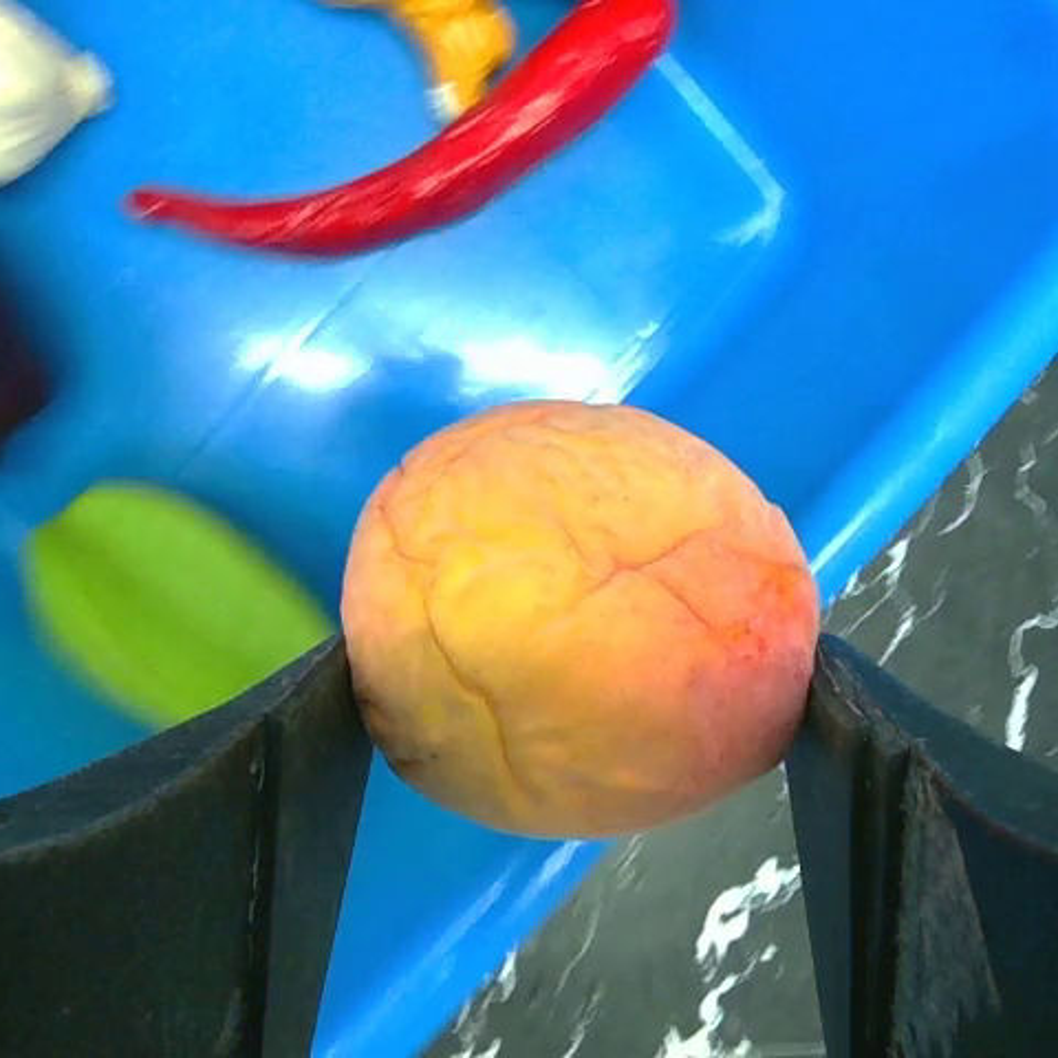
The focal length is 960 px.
Quick check: width of the peach at pixel 583,607? Measure in cm.
Roughly 6.2 cm.
